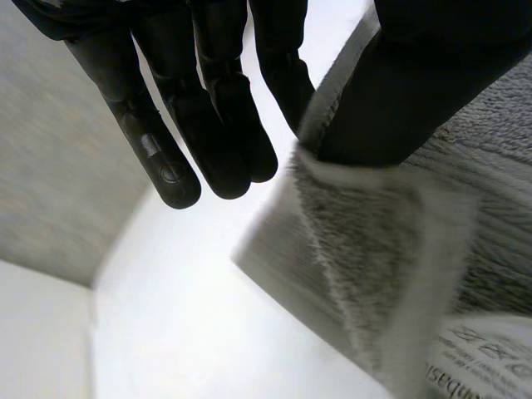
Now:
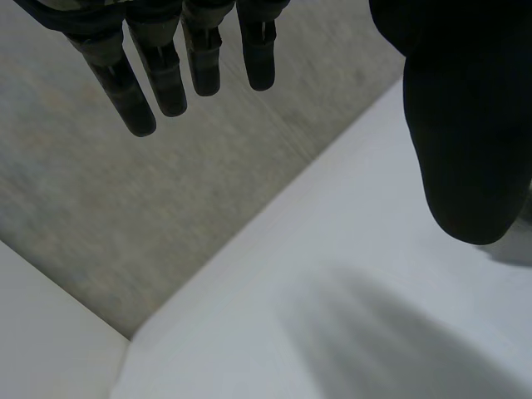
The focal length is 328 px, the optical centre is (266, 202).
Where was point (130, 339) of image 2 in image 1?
[89, 287]
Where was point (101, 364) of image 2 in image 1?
[71, 315]
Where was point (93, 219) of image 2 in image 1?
[1, 174]
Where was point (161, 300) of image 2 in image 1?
[112, 241]
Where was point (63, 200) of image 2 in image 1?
out of view
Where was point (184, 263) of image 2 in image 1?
[125, 197]
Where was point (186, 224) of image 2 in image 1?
[115, 156]
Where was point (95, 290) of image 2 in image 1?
[33, 250]
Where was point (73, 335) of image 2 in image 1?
[27, 298]
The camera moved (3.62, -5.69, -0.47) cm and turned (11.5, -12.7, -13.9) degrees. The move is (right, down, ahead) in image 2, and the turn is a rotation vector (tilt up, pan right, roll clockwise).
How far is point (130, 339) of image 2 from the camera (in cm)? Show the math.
Same point in image 1: (89, 287)
Lens distortion: small
Corrected for the turn = (89, 287) rotated by (-11.5, 12.7, 13.9) degrees = (145, 313)
Disparity in y = 313 - 339 = -26 px
Pixels from centre = 313 - 202 = 111 px
Depth = (focal length * move down - pixels from centre * move ahead) / disparity = (328 * (-5.69) - 111 * (-0.47)) / (-26) = (-1866.32 - (-52.17)) / (-26) = -1814.15 / (-26) = 69.8 cm
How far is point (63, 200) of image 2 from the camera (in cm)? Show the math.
Same point in image 1: out of view, so can't triangulate
Estimated depth: about 64.5 cm
